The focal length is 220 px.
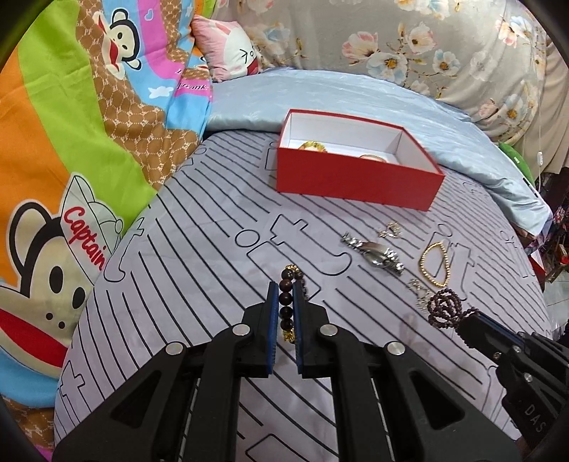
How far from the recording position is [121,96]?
0.24 metres

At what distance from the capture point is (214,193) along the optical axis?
280 millimetres

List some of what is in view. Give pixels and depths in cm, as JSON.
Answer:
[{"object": "coil", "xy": [445, 307], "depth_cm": 12.9}, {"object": "red box", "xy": [356, 180], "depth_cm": 26.0}]

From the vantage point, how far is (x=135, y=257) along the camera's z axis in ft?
0.66

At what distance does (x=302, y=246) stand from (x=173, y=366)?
183 mm

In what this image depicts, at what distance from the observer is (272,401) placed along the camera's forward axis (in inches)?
5.01

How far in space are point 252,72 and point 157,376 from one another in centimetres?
115.2

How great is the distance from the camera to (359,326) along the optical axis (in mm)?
171

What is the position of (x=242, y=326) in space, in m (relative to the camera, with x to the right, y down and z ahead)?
(-0.017, 0.038, 0.081)

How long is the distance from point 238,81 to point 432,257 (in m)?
0.86

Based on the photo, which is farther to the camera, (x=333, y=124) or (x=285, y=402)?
(x=333, y=124)

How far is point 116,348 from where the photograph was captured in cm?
13.4

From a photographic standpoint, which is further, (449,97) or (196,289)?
(449,97)

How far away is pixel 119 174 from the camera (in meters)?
0.23

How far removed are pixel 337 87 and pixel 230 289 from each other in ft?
2.78

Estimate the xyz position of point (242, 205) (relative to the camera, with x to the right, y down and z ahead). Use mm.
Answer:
(-53, -32, 269)

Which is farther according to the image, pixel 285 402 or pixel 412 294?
pixel 412 294

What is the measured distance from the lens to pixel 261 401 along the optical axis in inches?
4.98
